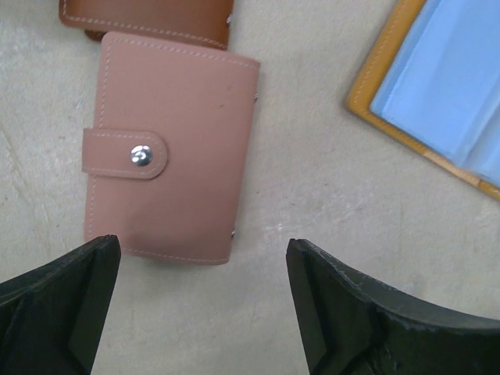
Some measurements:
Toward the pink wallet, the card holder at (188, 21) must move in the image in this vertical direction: down.
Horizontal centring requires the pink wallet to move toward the right.
